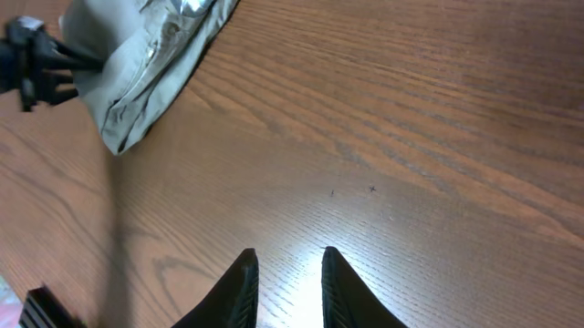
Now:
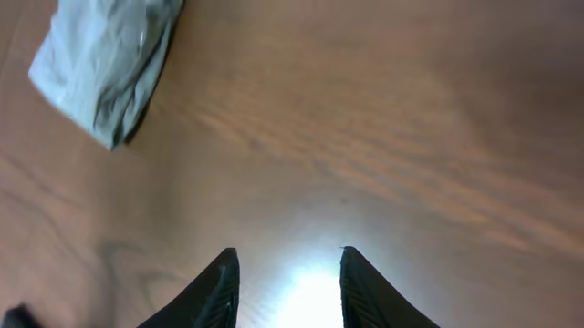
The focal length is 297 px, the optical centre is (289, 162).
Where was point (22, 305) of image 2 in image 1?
[43, 286]
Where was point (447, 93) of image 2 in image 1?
[493, 70]
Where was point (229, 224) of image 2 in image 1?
[246, 211]
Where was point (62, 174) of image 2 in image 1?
[75, 157]
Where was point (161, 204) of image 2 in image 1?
[176, 189]
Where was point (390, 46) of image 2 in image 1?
[426, 18]
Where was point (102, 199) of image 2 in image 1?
[116, 183]
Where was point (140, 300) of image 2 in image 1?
[157, 287]
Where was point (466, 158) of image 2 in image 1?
[513, 144]
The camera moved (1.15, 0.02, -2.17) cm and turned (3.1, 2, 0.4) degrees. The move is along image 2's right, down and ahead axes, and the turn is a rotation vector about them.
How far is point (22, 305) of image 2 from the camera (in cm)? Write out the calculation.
In image 1: (43, 286)
Lens distortion: small
Without the rotation = (43, 286) rotated by (-3.1, -2, -0.4) degrees = (19, 311)
Disparity in y = 311 - 305 = 6 px, too small to triangulate
Estimated depth ~ 49.7 cm
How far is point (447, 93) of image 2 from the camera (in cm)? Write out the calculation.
In image 1: (493, 70)
Lens distortion: small
Without the rotation = (493, 70) rotated by (-3.1, -2, -0.4) degrees = (475, 88)
Disparity in x = 475 - 447 = 28 px
Pixels from centre = 475 - 289 = 186 px
Depth = (focal length * move right - pixels from centre * move ahead) / disparity = (297 * 1.15 - 186 * (-2.17)) / 28 = (341.55 - (-403.62)) / 28 = 745.17 / 28 = 26.6 cm
